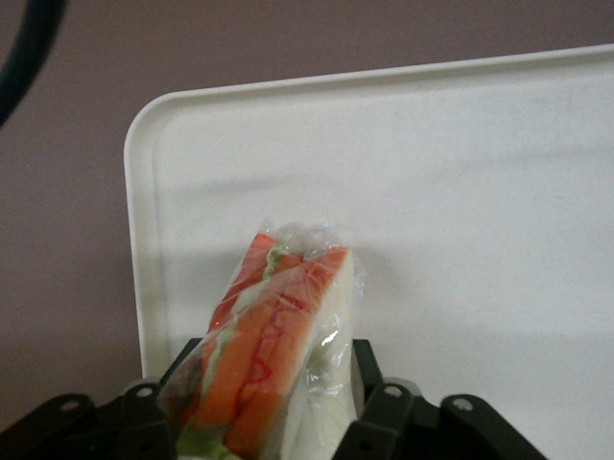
Operator: Please give distance of the tray floor at pixel (480,192) from the sandwich at pixel (278,316).
[A] 31 mm
[B] 61 mm
[C] 243 mm
[D] 122 mm
Robot: D
Operator: What's the spatial distance between the point at (552,221) and the point at (16,84)?
[A] 201 mm
[B] 318 mm
[C] 503 mm
Robot: B
Operator: what is distance of the sandwich at pixel (278,316) to the camera
[A] 660 mm
[B] 241 mm
[C] 398 mm
[D] 145 mm
Robot: D
Operator: Quick one: depth of the tray floor at pixel (480,192)?
[A] 336 mm
[B] 190 mm
Robot: B
